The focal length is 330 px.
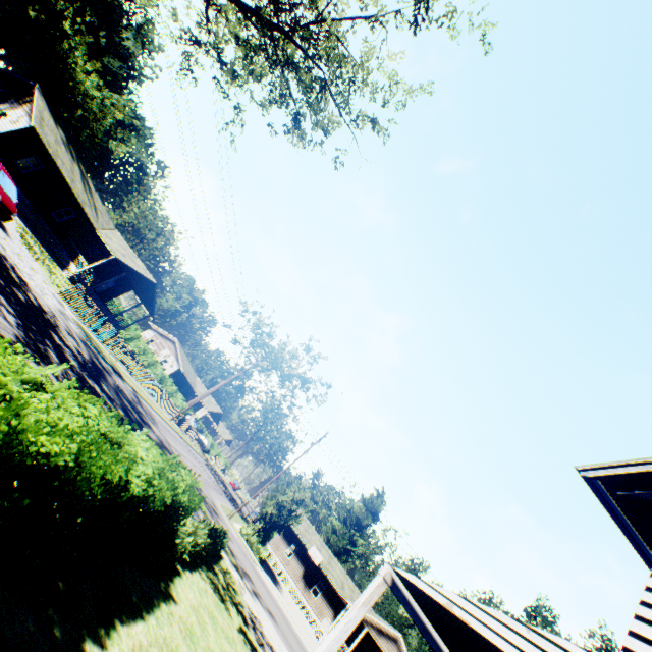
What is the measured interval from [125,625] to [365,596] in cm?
518

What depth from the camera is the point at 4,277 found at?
457 inches

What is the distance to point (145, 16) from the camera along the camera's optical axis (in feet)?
212

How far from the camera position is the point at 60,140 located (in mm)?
29219

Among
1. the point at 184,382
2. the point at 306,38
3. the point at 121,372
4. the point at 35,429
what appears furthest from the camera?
the point at 184,382

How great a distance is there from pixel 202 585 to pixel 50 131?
35367mm

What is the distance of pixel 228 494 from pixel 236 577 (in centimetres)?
3659

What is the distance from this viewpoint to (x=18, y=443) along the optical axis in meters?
2.53

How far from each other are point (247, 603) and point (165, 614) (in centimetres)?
1017

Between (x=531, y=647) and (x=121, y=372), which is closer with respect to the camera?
(x=531, y=647)

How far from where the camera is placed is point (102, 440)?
4148mm

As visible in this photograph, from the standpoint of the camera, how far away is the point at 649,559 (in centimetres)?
628

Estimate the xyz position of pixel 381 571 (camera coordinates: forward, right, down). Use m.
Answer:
(8.28, 1.41, 6.22)

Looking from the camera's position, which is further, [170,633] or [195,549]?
[195,549]

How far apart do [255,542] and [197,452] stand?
57.3ft

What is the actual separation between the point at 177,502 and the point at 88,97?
67605mm

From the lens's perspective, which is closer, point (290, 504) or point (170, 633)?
point (170, 633)

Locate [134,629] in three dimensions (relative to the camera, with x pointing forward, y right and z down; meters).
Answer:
(5.69, -3.33, 5.29)

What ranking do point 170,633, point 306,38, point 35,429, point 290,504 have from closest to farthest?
point 35,429 → point 170,633 → point 306,38 → point 290,504

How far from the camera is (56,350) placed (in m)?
12.0

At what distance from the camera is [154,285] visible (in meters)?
37.5

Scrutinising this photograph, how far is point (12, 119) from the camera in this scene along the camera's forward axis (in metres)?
25.5

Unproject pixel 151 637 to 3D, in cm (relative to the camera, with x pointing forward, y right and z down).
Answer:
(600, -321, 572)
